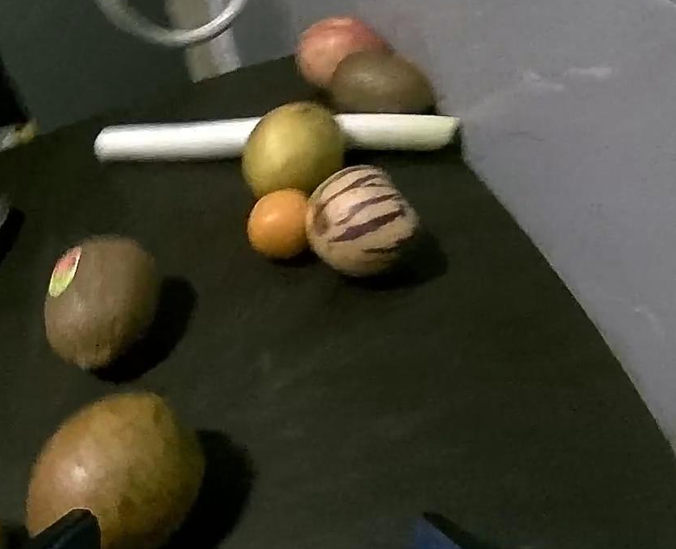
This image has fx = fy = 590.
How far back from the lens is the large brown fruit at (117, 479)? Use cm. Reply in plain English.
About 16.9 cm.
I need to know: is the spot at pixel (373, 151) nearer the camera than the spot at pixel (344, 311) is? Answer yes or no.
no
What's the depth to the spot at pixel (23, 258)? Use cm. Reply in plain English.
I'd say 35.4 cm.
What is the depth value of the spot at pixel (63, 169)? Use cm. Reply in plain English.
43.8 cm, roughly.
